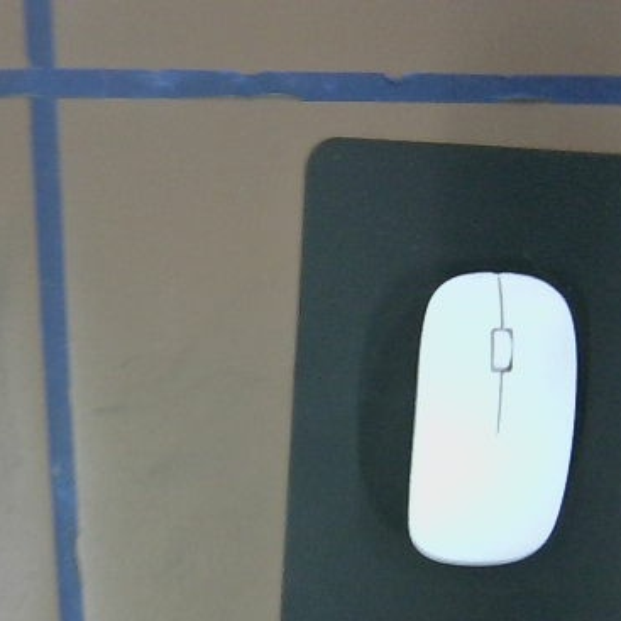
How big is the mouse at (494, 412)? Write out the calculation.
Actual size ≈ 11.0 cm
Edge pixels: (484, 565), (504, 273)
Size in pixels = √((504 - 484)² + (565 - 273)²) = 293 px
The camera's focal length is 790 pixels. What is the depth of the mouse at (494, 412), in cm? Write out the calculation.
Distance from the camera = focal length × actual size / size in pixels = 790 × 11.0 / 293 = 29.7 cm
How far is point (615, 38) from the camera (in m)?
0.28
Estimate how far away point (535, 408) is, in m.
0.28
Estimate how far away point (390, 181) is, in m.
0.29
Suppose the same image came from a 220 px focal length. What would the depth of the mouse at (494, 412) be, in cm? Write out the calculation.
Distance from the camera = focal length × actual size / size in pixels = 220 × 11.0 / 293 = 8.3 cm
